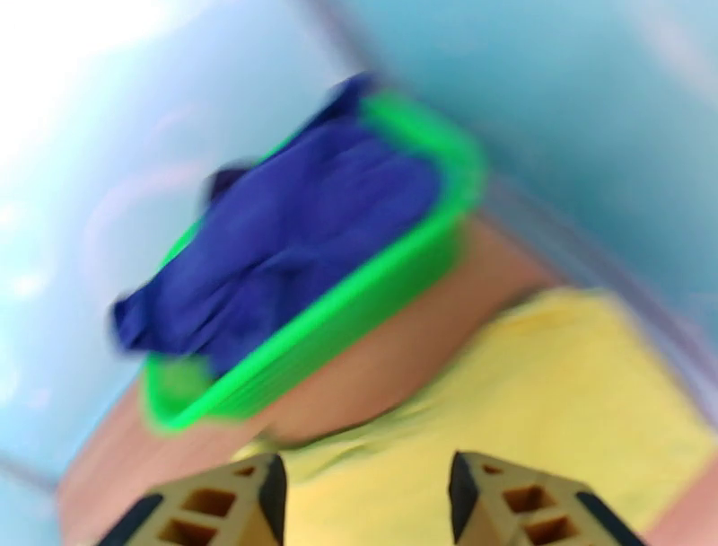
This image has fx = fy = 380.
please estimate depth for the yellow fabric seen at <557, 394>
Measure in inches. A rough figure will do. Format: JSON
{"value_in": 9}
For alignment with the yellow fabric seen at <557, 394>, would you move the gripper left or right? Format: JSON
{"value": "right"}
